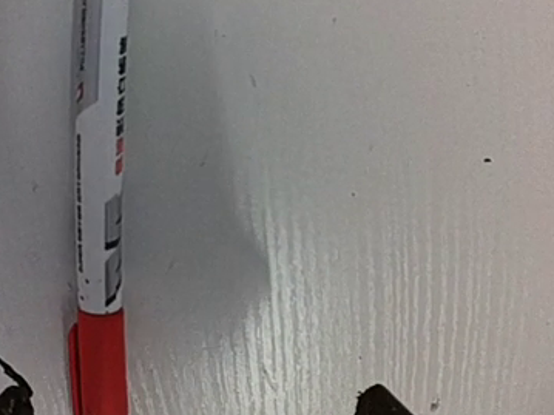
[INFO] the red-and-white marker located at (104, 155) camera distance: 11.5cm.
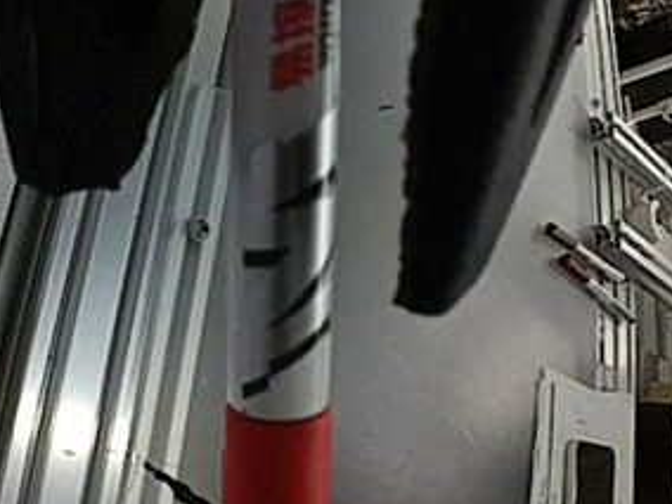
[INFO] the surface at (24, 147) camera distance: 7.6cm.
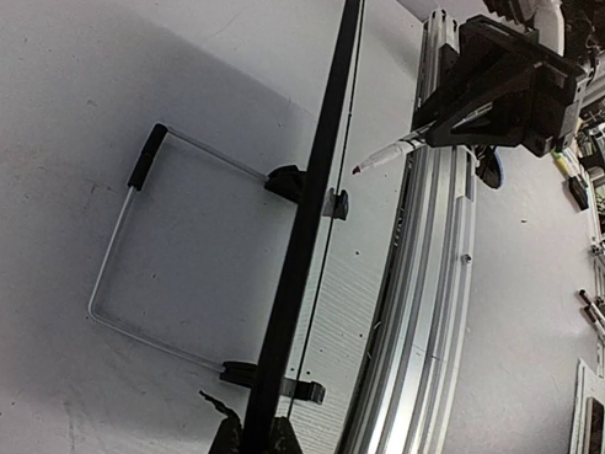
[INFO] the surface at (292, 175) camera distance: 34.0cm.
